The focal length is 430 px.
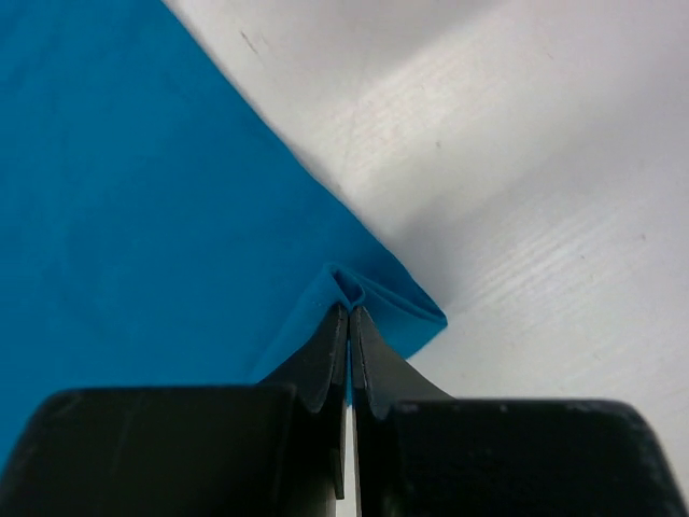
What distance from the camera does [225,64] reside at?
0.636 ft

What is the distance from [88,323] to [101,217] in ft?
0.207

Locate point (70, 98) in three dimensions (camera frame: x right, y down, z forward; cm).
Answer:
(-14.2, -8.3, 20.9)

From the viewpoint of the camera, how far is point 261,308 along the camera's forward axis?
21.8 centimetres

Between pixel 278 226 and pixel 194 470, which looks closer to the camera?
pixel 194 470

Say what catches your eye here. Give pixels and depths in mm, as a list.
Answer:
- teal-blue t-shirt (141, 194): 215 mm

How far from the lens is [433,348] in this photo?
209 mm

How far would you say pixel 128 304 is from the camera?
0.230 metres

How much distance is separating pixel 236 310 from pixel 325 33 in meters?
0.139

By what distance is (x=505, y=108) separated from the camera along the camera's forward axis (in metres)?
0.180

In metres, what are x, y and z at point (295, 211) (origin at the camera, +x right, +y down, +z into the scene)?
(-0.028, -0.026, 0.204)

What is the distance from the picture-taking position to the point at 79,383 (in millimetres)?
248

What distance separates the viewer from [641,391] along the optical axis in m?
0.197

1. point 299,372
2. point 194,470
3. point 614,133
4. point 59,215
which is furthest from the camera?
point 59,215

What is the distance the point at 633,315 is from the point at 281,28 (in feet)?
0.670

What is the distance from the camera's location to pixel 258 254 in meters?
0.212

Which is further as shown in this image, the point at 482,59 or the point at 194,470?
the point at 482,59

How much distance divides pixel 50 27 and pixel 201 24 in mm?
79
